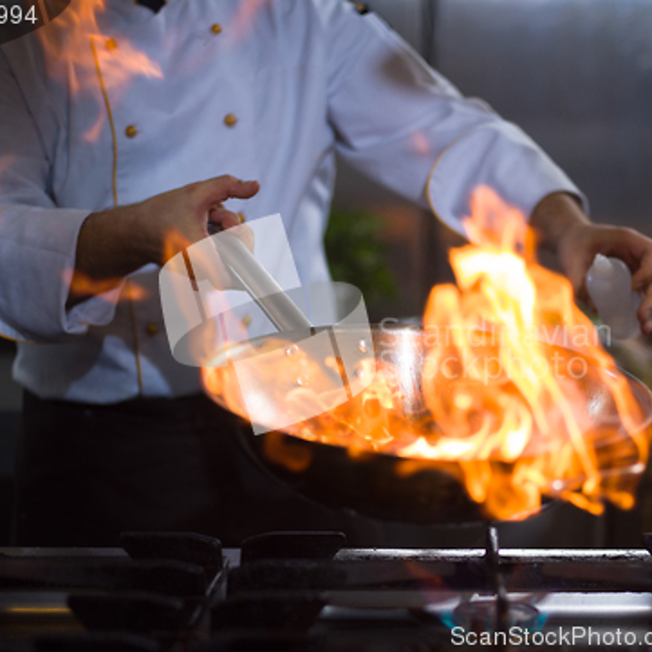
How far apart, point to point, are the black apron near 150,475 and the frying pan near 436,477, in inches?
15.9
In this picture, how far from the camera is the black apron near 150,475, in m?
1.060
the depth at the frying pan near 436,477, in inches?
29.4
